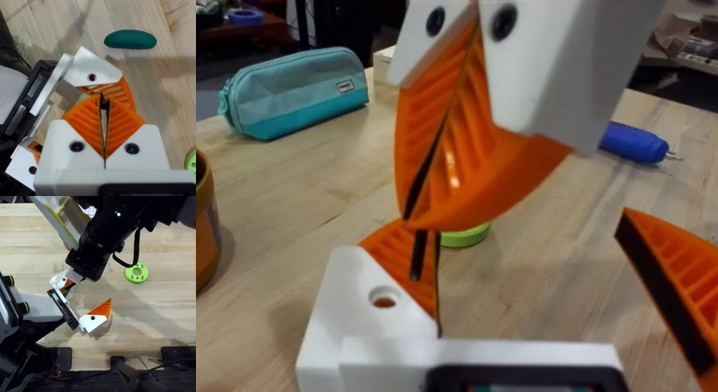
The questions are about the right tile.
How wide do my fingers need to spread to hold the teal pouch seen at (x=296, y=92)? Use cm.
10.2 cm
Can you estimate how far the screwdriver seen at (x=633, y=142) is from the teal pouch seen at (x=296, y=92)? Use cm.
49.6 cm
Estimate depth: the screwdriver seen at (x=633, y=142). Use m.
0.582 m
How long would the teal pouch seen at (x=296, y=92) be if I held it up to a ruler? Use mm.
228 mm
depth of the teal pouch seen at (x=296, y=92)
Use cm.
57.1 cm
